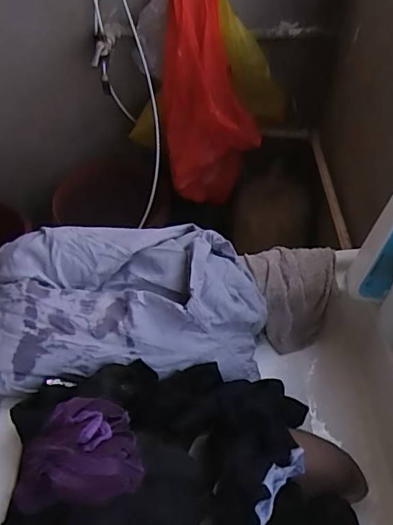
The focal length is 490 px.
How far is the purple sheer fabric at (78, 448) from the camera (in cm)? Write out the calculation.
Edges: (18, 471), (144, 470)
Real size ≈ 12.2 cm
Size in the image = √((144 − 18)² + (471 − 470)²) = 126 px
Depth = focal length × real size ÷ size in the image = 490 × 12.2 ÷ 126 = 47.4 cm
